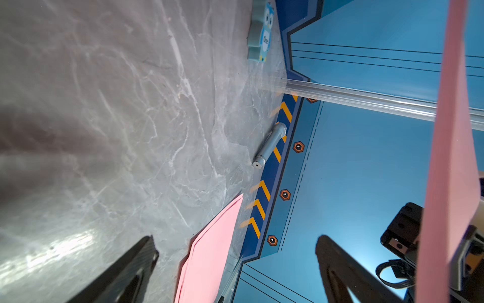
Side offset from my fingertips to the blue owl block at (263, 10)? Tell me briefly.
Close to 3.5 centimeters right.
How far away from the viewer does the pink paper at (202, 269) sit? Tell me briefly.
I'd estimate 32.1 centimeters.
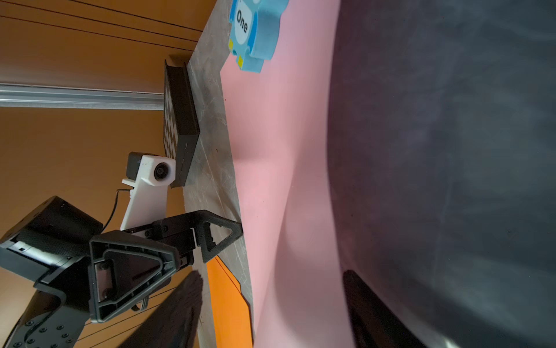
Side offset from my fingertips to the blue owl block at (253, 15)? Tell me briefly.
Close to 1.4 centimeters left.
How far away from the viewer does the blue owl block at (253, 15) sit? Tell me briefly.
I'd estimate 13.9 centimeters.
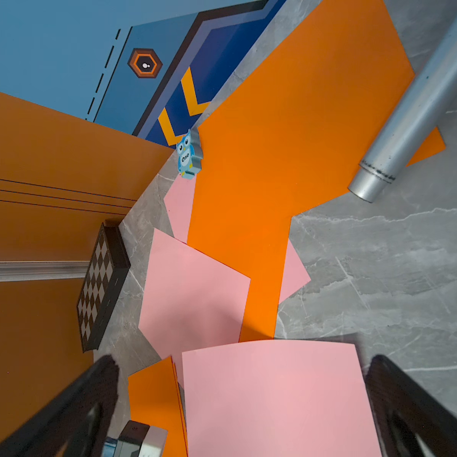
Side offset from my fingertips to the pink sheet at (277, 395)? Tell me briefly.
Close to 3.7 centimeters right.
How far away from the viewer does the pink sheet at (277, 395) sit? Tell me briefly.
I'd estimate 28.8 centimeters.
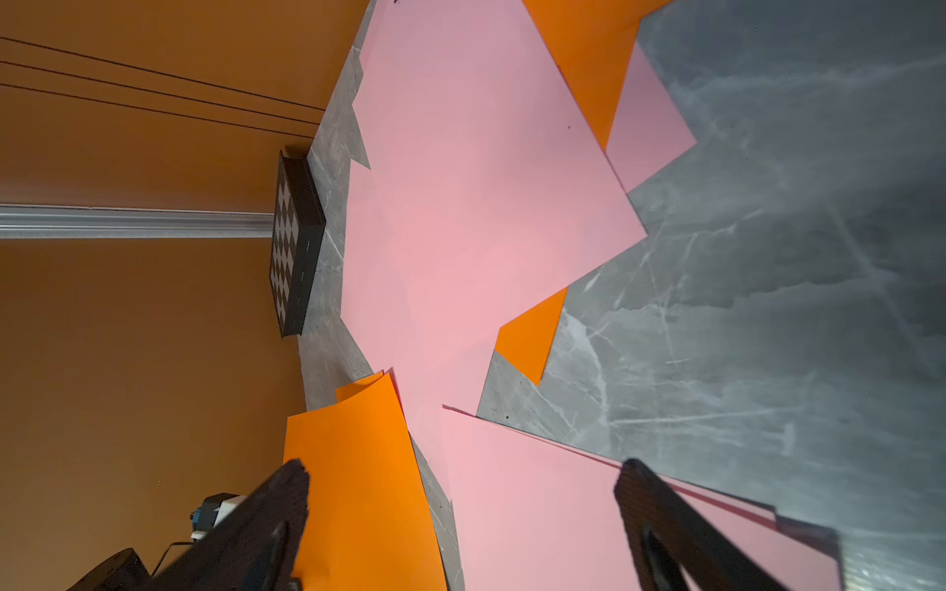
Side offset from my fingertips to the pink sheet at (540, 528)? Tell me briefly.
Close to 4.7 centimeters right.
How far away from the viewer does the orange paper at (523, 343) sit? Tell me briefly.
I'd estimate 20.6 centimeters.
